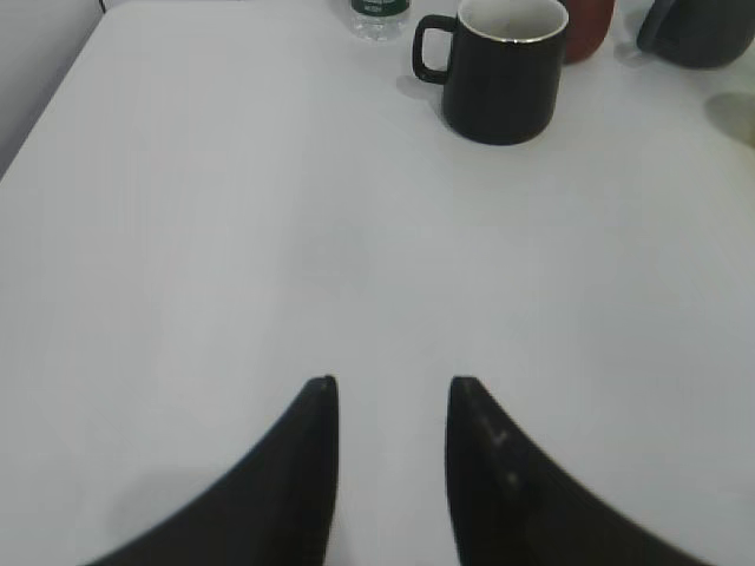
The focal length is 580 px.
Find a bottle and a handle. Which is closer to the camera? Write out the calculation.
Bottle: pixel (379, 20), depth ≈ 55.4 cm
Handle: pixel (431, 22), depth ≈ 45.2 cm
Compare the depths: 45.2 < 55.4
Closer to the camera: handle
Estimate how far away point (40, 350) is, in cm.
33.6
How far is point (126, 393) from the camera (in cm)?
31.8
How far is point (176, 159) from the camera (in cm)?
45.2
